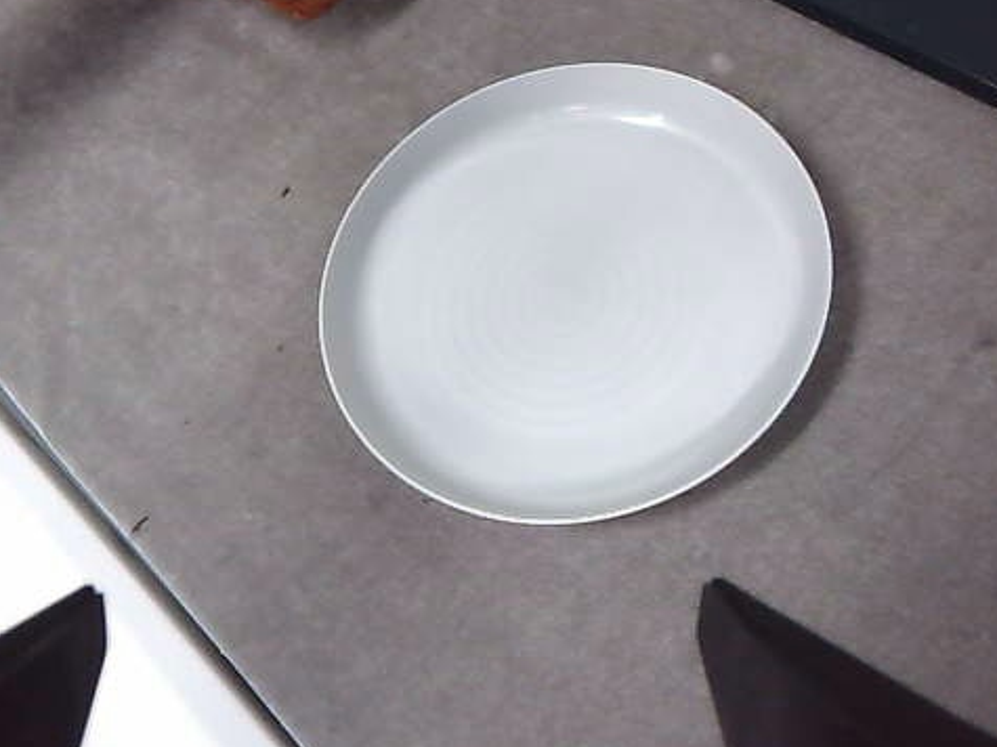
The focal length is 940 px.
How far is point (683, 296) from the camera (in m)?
0.34
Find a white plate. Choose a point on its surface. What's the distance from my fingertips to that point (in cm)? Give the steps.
Where the fingertips would meet: pixel (410, 613), depth: about 12.3 cm
White plate: pixel (576, 284), depth: about 35.8 cm
Forward = object depth - fingertip depth = 35.8 - 12.3 = 23.5 cm
Right of the fingertips: about 6.5 cm
Down from the fingertips: about -6.8 cm
Distance = sqrt(forward^2 + right^2 + down^2) = sqrt(23.5^2 + 6.5^2 + (-6.8)^2) = 25.3 cm
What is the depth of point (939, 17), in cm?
34.7
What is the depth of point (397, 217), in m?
0.39
